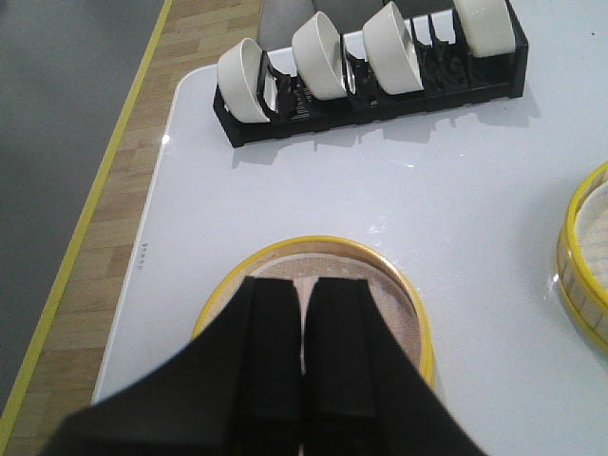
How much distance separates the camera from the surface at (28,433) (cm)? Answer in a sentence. In this image, the depth of the surface at (28,433) is roughly 138.5 cm.
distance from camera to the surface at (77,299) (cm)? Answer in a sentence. In camera coordinates, the surface at (77,299) has a depth of 163.8 cm.
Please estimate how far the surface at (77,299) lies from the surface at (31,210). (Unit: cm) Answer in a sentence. From the surface at (77,299) to the surface at (31,210) it is 35.9 cm.
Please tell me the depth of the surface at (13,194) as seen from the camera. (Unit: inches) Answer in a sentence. In this image, the depth of the surface at (13,194) is roughly 63.7 in.
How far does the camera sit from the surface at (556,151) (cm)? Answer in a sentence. In camera coordinates, the surface at (556,151) has a depth of 54.3 cm.
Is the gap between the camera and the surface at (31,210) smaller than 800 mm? no
